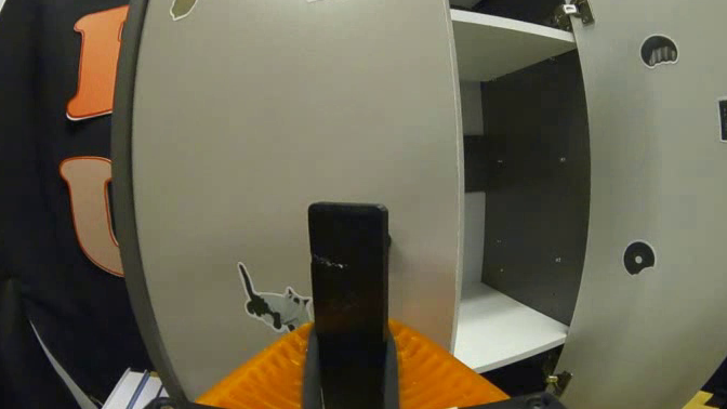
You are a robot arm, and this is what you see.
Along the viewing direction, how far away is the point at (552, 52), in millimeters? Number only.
174

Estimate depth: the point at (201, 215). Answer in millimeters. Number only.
138

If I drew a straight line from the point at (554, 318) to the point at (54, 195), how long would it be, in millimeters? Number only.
418

